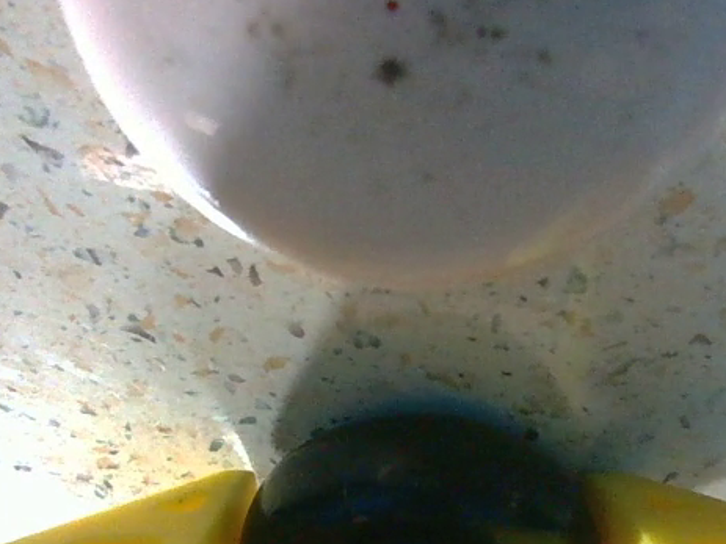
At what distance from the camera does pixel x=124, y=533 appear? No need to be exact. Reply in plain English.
Roughly 3 inches from the viewpoint.

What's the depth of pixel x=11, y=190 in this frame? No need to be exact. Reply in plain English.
Estimated at 3 inches.

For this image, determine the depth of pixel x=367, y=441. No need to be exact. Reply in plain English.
It's roughly 3 inches from the lens.

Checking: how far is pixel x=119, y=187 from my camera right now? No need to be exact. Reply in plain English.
It's roughly 3 inches from the lens.

